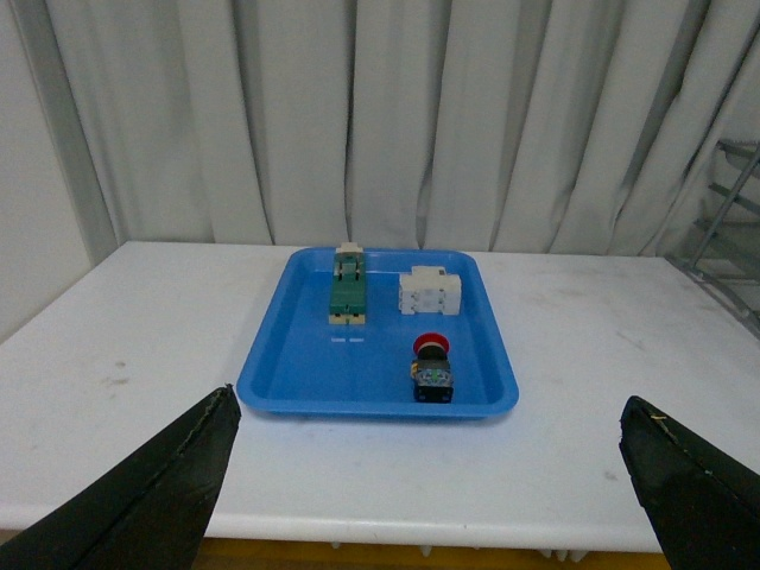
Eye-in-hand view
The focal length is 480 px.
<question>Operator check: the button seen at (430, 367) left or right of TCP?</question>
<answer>Right.</answer>
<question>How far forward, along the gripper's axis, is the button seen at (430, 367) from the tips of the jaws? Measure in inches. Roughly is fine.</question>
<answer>Approximately 11 inches.</answer>
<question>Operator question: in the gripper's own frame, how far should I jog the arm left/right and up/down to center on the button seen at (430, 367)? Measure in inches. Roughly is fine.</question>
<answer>2 inches right / 9 inches down.</answer>
